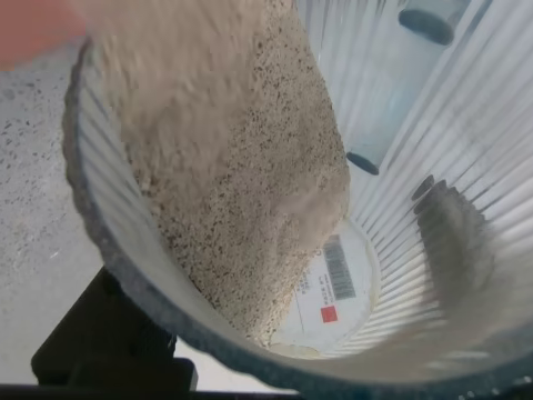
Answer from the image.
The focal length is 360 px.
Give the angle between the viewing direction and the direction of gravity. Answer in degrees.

87 deg

